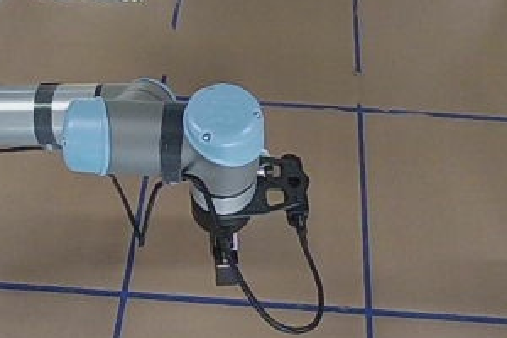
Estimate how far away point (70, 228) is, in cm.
108.9
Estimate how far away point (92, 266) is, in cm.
105.4
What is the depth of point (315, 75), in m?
1.29
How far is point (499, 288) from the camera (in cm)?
103.1
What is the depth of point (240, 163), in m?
0.60
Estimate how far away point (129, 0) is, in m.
1.41
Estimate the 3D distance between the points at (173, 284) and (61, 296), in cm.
18.2
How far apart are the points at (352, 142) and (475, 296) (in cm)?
34.5
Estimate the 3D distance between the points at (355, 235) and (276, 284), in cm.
16.7
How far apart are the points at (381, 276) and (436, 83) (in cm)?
44.3
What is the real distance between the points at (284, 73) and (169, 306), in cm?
53.0
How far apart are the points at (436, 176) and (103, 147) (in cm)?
74.8
